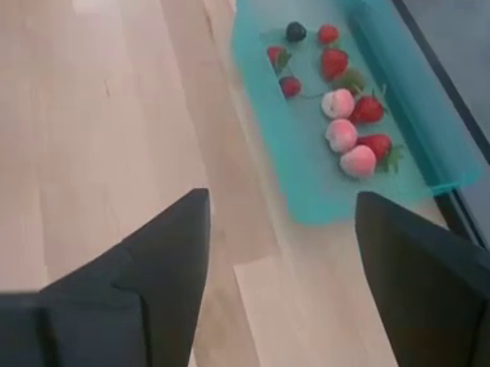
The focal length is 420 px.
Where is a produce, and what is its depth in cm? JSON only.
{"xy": [342, 134], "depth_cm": 42.6}
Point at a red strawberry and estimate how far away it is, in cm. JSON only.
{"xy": [333, 56], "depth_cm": 47.7}
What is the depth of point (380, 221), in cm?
8.9
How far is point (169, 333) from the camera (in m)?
0.069
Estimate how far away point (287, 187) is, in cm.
39.1
